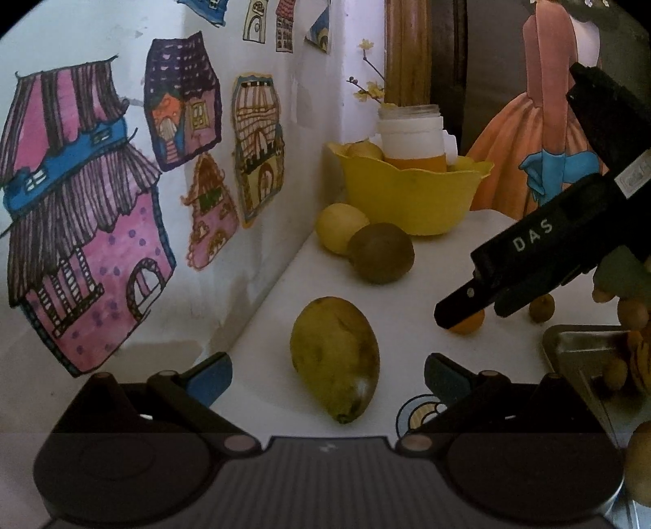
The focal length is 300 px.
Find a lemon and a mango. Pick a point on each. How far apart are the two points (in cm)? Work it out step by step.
Lemon: at (341, 228), depth ≈ 29.6 cm
Mango: at (336, 358), depth ≈ 15.1 cm
Gap in the image plane ≈ 9.3 cm
Depth gap = 29.6 − 15.1 = 14.5 cm
Straight-line distance = √(gap in the image plane² + depth gap²) = √(9.3² + 14.5²) = 17.2 cm
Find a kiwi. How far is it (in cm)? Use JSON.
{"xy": [381, 252], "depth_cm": 26.0}
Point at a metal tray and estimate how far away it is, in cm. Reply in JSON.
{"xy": [578, 354], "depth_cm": 19.0}
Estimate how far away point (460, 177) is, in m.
0.277
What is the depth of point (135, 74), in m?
0.078
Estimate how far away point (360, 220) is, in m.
0.298
